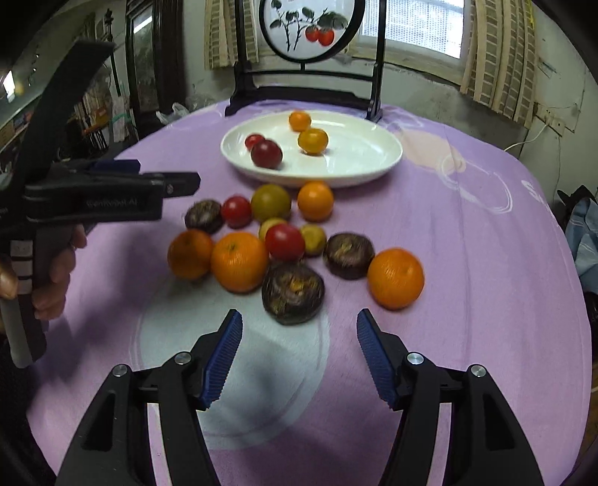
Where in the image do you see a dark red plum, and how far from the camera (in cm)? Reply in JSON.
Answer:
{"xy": [266, 154], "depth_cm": 24.8}

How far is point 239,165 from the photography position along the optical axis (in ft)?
0.757

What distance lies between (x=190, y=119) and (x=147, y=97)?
1.336 metres

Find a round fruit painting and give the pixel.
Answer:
[312,29]

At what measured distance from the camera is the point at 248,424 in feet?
0.369

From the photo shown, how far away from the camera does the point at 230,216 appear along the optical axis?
0.206 metres

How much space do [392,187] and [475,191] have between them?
14.5 cm

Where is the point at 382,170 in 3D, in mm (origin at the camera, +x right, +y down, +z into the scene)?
(88, -91, 224)

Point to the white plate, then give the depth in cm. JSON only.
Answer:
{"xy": [358, 157], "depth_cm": 30.1}

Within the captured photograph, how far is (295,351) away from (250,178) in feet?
0.707

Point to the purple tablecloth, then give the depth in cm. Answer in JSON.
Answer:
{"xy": [467, 261], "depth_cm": 18.7}

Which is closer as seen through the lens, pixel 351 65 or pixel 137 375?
pixel 137 375

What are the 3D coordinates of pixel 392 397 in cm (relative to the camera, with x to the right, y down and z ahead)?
(3.2, 4.9, 6.4)

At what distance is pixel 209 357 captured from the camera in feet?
0.250

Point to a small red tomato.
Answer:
[253, 141]

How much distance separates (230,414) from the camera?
0.116 meters

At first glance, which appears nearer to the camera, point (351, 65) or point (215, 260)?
point (215, 260)

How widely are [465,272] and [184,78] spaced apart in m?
1.832

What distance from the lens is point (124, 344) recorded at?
0.453 feet

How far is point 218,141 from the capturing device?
357mm

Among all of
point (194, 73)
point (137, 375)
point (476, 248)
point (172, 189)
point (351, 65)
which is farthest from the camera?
point (194, 73)

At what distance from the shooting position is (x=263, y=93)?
47.4 centimetres
